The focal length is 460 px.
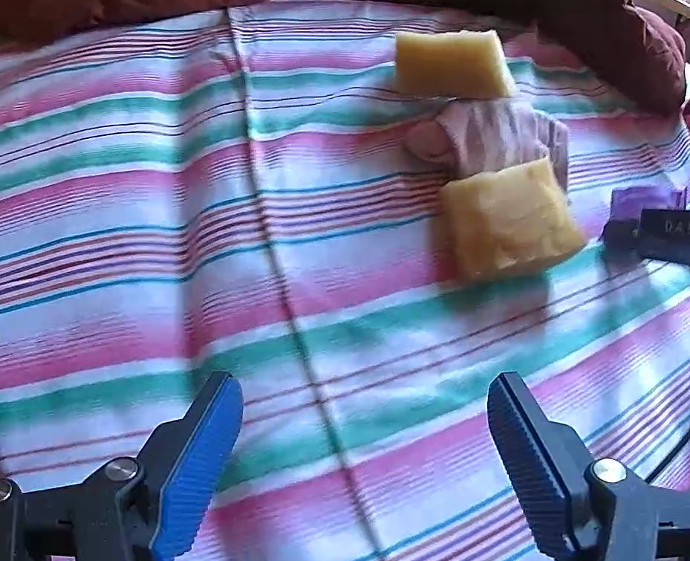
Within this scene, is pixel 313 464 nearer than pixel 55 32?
Yes

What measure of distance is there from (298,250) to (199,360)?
0.072 metres

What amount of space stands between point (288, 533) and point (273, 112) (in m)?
0.231

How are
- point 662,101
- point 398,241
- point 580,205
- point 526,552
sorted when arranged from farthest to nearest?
1. point 662,101
2. point 580,205
3. point 398,241
4. point 526,552

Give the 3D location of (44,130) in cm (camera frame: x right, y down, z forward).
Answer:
(-19.4, -9.2, 23.4)

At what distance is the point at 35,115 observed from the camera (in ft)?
0.784

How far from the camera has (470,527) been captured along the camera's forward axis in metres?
0.174

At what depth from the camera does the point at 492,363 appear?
0.217 meters

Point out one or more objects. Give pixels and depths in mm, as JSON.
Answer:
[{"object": "pink striped sock", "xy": [486, 138], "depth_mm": 250}]

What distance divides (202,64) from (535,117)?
0.231 meters

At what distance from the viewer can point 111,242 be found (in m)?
0.211

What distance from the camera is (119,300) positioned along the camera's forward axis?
0.198m

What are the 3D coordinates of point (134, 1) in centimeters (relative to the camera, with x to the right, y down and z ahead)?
(-16.0, -20.4, 26.8)

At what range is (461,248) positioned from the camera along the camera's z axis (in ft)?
0.756

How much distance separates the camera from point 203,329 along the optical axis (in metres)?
0.202

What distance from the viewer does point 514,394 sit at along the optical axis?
10.3 centimetres

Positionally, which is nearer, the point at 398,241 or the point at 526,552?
the point at 526,552

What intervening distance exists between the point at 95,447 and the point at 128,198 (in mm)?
131
